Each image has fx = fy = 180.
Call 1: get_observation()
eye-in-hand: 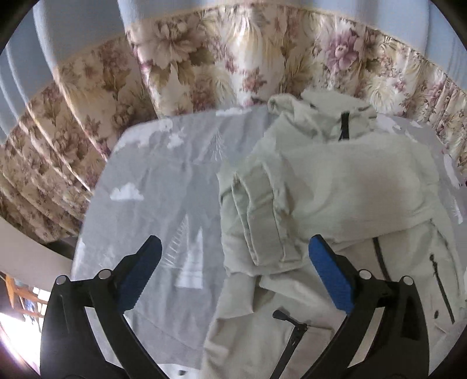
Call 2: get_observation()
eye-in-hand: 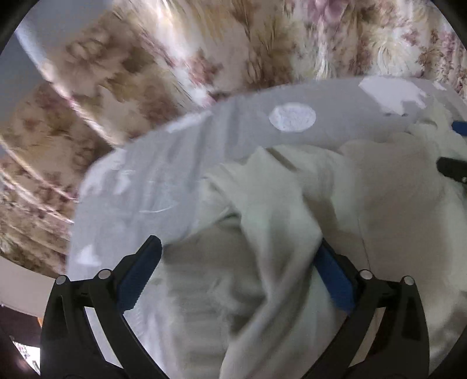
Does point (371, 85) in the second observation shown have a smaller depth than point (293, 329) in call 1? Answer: no
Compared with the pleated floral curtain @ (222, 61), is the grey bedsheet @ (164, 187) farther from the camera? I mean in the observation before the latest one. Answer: no
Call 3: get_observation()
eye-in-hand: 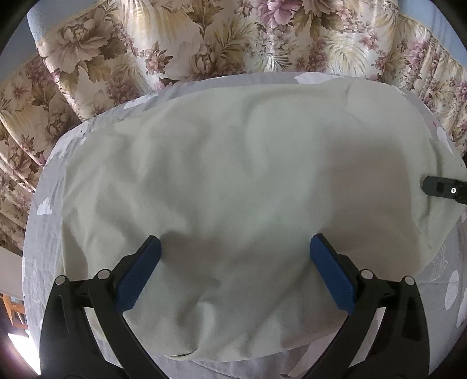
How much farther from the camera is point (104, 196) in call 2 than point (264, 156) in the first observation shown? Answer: 0.041 m
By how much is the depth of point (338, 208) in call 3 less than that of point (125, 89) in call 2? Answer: 0.150 m
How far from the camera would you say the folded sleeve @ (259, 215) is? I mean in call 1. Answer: 0.186 m
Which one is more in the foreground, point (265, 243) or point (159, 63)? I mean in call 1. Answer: point (265, 243)
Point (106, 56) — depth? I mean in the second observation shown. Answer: 0.191 m
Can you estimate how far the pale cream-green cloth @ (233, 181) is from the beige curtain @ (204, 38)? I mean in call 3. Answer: 0.329 m
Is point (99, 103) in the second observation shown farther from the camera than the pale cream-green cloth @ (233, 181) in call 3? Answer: yes
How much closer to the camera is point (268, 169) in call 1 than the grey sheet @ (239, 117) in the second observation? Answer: 0.034 m
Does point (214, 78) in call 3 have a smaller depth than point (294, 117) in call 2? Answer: no
